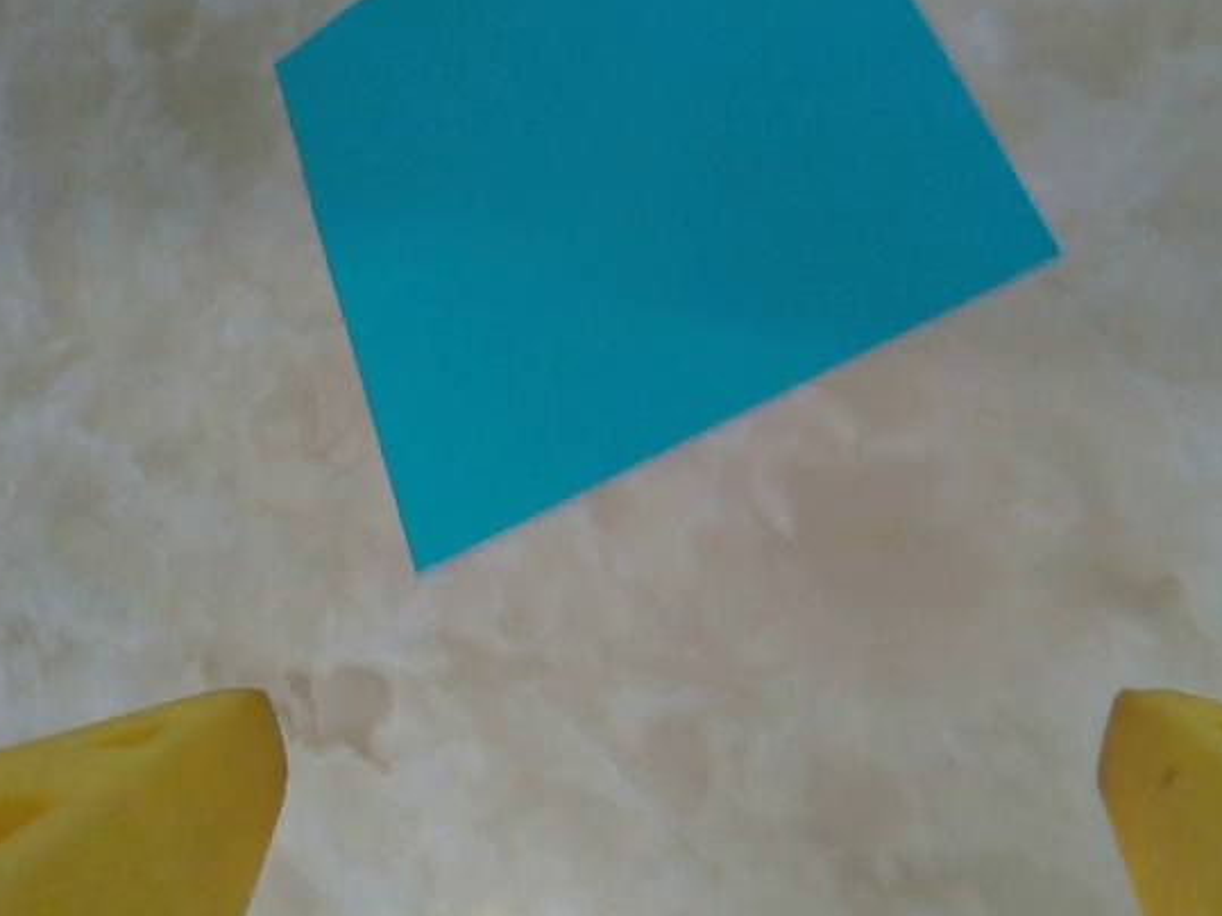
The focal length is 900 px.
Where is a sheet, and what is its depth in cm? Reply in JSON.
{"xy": [647, 187], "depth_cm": 25.5}
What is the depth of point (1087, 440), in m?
0.202
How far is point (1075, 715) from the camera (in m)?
0.193
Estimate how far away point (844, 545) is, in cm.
21.7
